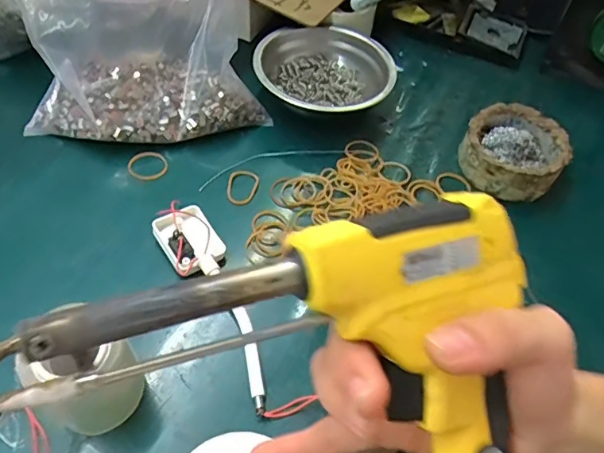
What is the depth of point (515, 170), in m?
0.405
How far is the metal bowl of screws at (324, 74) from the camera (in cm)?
46.9
